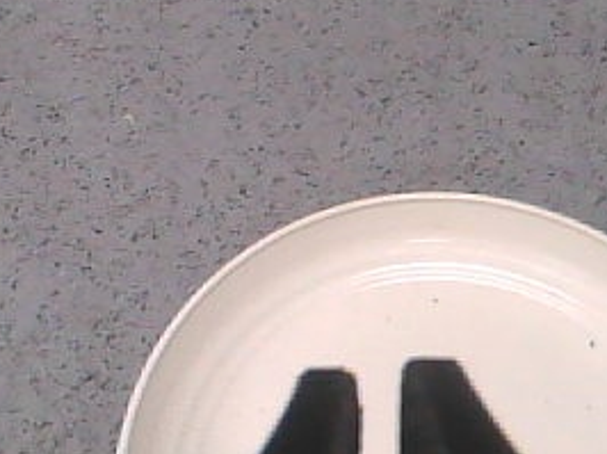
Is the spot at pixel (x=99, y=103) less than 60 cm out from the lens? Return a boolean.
true
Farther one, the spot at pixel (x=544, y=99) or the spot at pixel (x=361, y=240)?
the spot at pixel (x=544, y=99)
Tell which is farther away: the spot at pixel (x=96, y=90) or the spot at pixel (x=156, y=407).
the spot at pixel (x=96, y=90)
